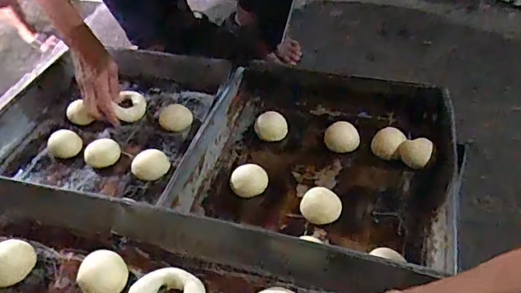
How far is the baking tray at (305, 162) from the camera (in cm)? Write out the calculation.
Edges: (172, 182), (456, 244)
True size ≈ 46.9 cm
Apparent size = √((456 − 172)² + (244 − 182)²) = 291 px
Focal length ≈ 480 px
Depth = focal length × true size ÷ apparent size = 480 × 46.9 ÷ 291 = 77.4 cm
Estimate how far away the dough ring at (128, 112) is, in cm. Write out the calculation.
Edges: (112, 104), (146, 104)
True size ≈ 6.6 cm
Apparent size = 146 − 112 = 34 px
Depth = focal length × true size ÷ apparent size = 480 × 6.6 ÷ 34 = 93.2 cm
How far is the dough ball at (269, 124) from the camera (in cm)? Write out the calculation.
Edges: (254, 126), (288, 126)
True size ≈ 5.9 cm
Apparent size = 288 − 254 = 34 px
Depth = focal length × true size ÷ apparent size = 480 × 5.9 ÷ 34 = 83.3 cm
